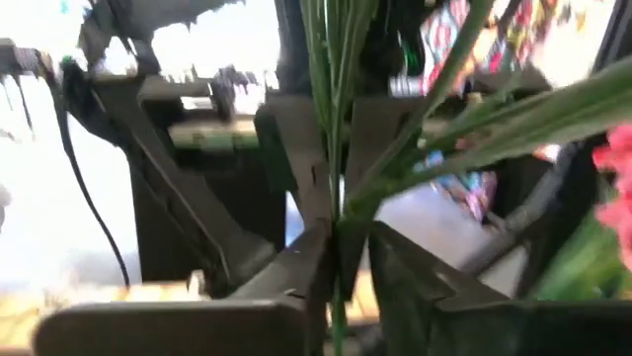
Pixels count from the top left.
How far does the camera sit from the point at (384, 233)? Reply in plain English. Answer: The point at (384, 233) appears at a camera distance of 92 mm.
Tell me the distance from the camera to the point at (20, 328). Reply in plain English. Answer: The point at (20, 328) lies at roughly 419 mm from the camera.
In this image, is the point at (528, 88) over 80 mm away from the camera? Yes or no? Answer: yes
